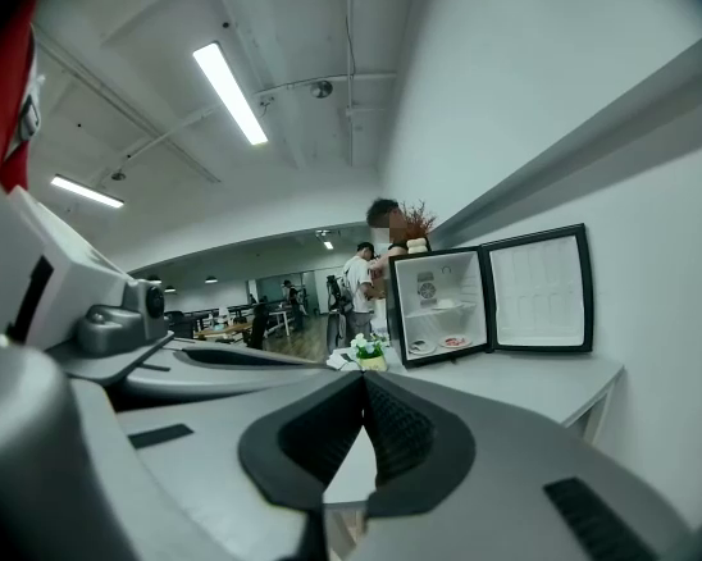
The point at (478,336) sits 0.8 m from the camera.
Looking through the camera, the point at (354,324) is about 2.0 m away.
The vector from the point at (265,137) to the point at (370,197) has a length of 1.8 m.
